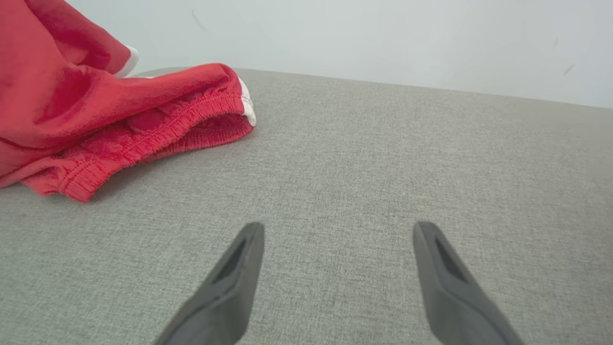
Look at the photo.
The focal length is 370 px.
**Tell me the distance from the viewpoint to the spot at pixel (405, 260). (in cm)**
About 19.3 cm.

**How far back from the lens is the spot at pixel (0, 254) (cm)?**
About 21.3 cm.

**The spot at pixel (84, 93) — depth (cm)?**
About 25.3 cm.

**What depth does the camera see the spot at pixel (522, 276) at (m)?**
About 0.183 m.

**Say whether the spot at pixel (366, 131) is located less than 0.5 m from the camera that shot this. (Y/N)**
Y.

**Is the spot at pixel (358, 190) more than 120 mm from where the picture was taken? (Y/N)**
Y.

